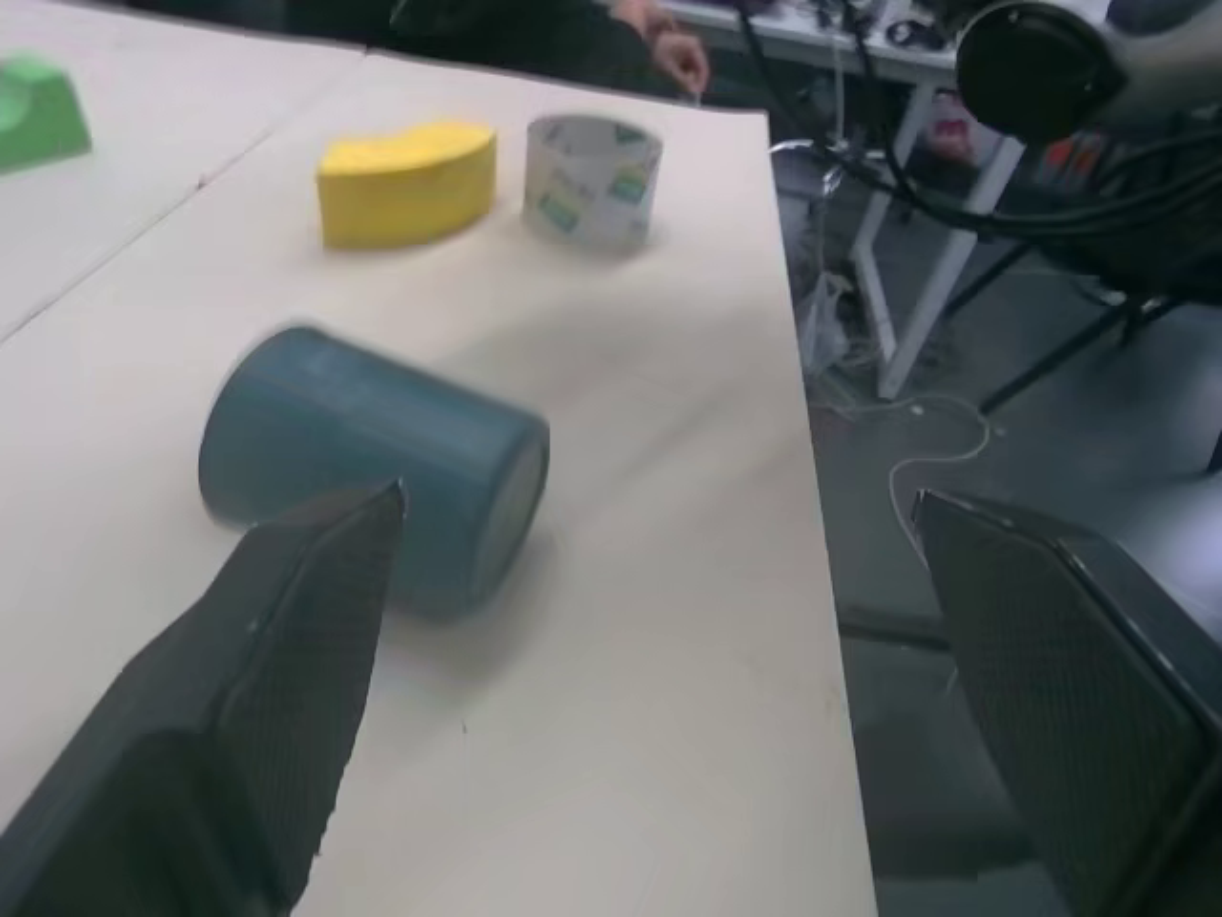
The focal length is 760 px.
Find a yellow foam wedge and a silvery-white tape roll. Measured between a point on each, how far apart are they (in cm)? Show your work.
Yellow foam wedge: pixel (367, 201), depth ≈ 43.6 cm
Silvery-white tape roll: pixel (592, 167), depth ≈ 45.8 cm
Difference across the image ≈ 13.4 cm
Depth difference = 45.8 − 43.6 = 2.2 cm
Straight-line distance = √(difference across the image² + depth difference²) = √(13.4² + 2.2²) = 13.6 cm
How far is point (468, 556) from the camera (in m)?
0.231
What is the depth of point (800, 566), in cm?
30.7
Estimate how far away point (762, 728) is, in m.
0.253
